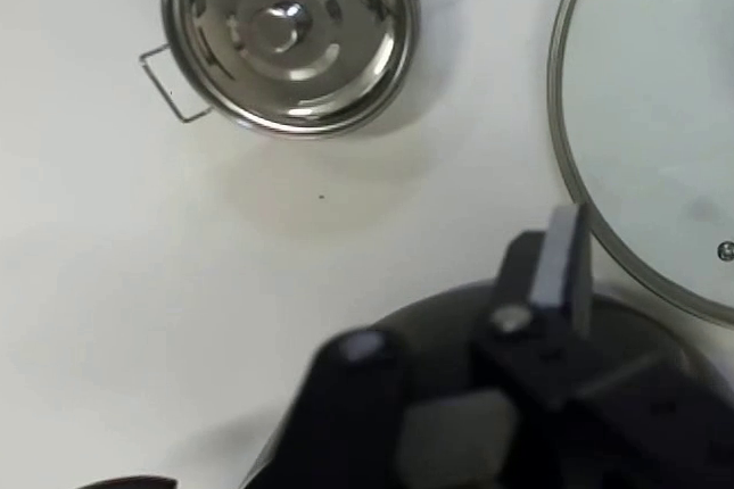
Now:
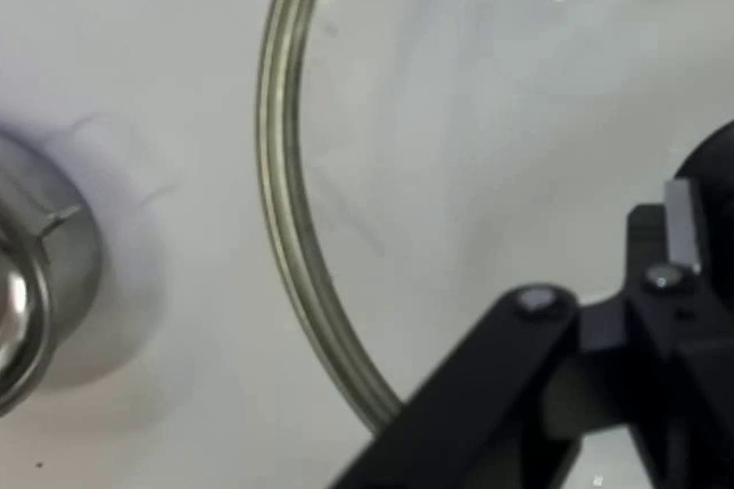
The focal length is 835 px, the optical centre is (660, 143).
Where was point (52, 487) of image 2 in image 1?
[329, 216]
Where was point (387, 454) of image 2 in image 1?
on the gripper
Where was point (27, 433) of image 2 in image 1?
[322, 169]
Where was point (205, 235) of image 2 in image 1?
[495, 33]
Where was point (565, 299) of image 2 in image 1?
on the gripper
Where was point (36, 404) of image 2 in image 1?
[336, 146]
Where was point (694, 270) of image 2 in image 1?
on the gripper
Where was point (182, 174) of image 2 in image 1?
out of view
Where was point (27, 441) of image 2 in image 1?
[321, 176]
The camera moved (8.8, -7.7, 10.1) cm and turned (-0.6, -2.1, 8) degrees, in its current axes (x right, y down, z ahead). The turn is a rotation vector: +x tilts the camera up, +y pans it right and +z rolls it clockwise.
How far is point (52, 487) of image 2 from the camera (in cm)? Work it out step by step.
Match in image 1: (329, 216)
Lens distortion: small
Without the rotation = (329, 216) rotated by (0.6, 2.1, -8) degrees = (377, 249)
Parallax in x = 377 − 52 = 325 px
Pixels from centre = 377 − 660 = -283 px
Depth = (focal length × move right − pixels from centre × move ahead) ÷ parallax = (835 × 8.8 − (-283) × 10.1) ÷ 325 = (7348 − (-2858.3)) ÷ 325 = 10206.3 ÷ 325 = 31.4 cm
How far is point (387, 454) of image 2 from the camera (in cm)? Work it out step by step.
Match in image 1: it moves with the camera, so can't triangulate
Depth ≈ 8.9 cm
